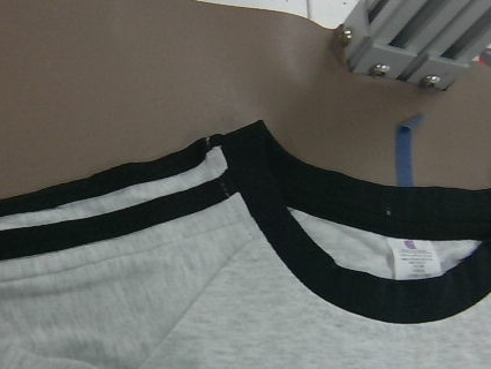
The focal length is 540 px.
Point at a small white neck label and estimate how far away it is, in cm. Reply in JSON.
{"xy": [415, 256], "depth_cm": 26.6}
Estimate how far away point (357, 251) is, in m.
0.258
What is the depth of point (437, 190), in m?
0.282
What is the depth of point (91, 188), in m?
0.231
